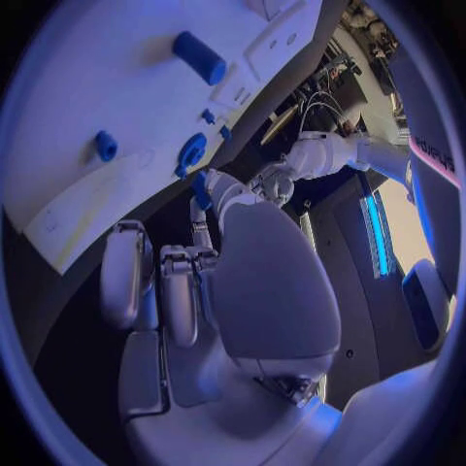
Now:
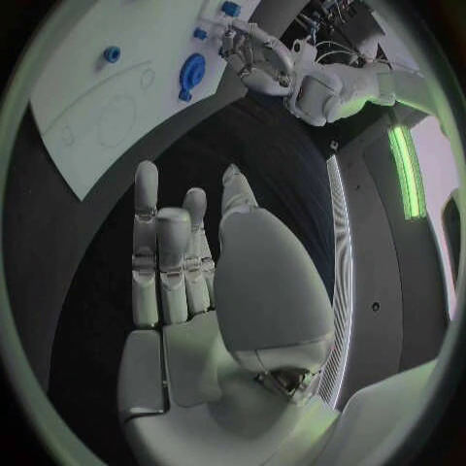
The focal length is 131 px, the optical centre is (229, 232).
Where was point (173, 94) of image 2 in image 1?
[169, 170]
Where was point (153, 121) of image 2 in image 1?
[145, 196]
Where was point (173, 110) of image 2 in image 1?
[166, 184]
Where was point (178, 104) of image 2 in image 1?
[172, 178]
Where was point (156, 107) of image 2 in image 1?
[150, 184]
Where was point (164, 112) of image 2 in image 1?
[157, 187]
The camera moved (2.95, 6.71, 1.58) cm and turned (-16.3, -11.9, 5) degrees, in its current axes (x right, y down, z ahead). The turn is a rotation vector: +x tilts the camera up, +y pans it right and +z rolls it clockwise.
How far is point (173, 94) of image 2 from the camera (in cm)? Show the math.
Same point in image 1: (169, 170)
Lens distortion: too large to triangulate
Estimated depth ≈ 17.5 cm
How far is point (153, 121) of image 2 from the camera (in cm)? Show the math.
Same point in image 1: (145, 196)
Lens distortion: too large to triangulate
Estimated depth ≈ 18.1 cm
